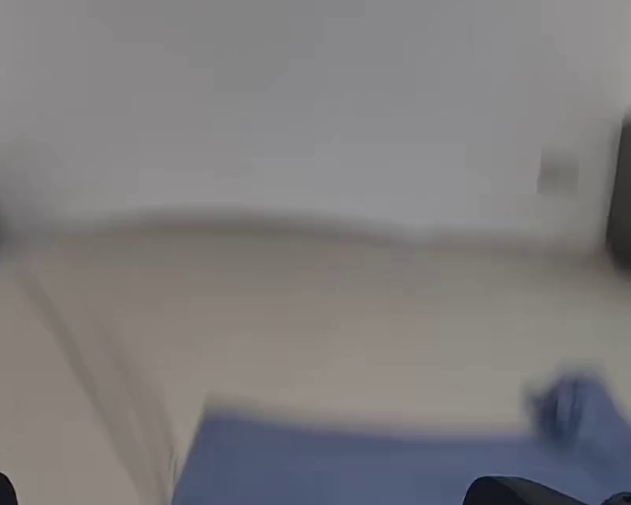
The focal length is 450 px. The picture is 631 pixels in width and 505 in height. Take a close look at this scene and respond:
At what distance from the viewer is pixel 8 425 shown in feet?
1.570

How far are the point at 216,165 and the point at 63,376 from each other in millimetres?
879

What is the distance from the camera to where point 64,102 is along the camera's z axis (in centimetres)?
122.8

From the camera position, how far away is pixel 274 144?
1.345m

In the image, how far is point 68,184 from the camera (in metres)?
1.309

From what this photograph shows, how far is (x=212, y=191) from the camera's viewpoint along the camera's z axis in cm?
136.8

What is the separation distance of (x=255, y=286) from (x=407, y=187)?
2.104ft

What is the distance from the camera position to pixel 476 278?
1.272 m

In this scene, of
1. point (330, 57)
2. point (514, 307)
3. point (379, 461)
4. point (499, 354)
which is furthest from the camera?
point (330, 57)

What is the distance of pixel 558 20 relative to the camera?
1302 mm

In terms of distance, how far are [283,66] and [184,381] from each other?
3.255ft

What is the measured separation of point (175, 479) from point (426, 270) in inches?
39.15

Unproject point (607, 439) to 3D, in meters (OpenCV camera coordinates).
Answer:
(0.480, 0.284, 0.587)

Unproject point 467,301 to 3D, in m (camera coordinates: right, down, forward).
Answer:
(0.386, 0.119, 1.093)

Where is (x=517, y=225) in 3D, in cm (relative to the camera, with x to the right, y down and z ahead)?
(71.8, -9.8, 150.2)

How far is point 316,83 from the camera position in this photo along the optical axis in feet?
4.276

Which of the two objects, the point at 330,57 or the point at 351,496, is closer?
the point at 351,496

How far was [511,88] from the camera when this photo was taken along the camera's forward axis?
1362mm

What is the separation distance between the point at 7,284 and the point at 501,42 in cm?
162.1

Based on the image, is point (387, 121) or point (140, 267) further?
point (387, 121)

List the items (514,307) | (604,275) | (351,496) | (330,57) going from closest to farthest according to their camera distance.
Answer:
(351,496) → (514,307) → (330,57) → (604,275)

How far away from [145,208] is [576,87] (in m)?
1.549

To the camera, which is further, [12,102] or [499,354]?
[12,102]
